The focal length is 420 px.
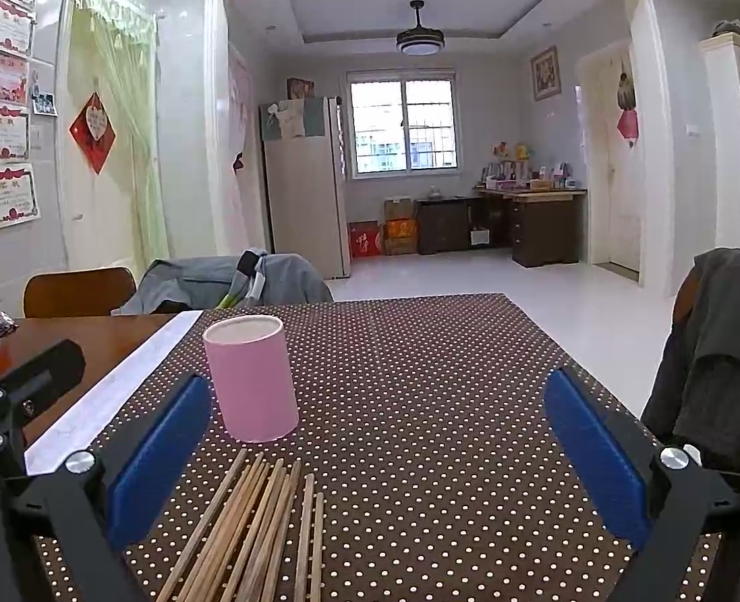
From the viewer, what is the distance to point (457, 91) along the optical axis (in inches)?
165.58

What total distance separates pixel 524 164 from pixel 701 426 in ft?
14.465

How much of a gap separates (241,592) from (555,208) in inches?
152.65

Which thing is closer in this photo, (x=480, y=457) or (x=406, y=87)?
(x=480, y=457)

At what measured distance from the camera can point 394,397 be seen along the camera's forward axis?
0.505 m

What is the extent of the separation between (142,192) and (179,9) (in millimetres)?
1165

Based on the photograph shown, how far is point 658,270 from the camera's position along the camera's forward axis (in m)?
2.567

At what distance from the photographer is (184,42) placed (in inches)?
77.29

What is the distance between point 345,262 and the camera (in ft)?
12.856

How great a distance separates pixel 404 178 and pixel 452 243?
907mm

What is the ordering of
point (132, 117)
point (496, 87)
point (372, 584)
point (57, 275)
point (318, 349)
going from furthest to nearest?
point (496, 87), point (132, 117), point (57, 275), point (318, 349), point (372, 584)

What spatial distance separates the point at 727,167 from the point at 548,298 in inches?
70.71

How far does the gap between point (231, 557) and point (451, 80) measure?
190.60 inches

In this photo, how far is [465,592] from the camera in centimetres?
22.8

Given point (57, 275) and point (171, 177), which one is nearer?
point (57, 275)

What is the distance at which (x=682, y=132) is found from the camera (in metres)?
2.163

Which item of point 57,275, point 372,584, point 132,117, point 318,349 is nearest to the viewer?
point 372,584

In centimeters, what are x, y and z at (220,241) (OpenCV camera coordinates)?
(-91.5, -34.8, 242.2)

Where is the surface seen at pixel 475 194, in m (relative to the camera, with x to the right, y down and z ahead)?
(1.192, -1.187, 4.484)

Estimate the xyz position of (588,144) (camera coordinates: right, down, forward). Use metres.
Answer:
(1.948, -1.344, 3.157)

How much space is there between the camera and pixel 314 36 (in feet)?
11.232

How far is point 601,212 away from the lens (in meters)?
3.312

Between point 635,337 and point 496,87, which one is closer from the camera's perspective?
point 635,337
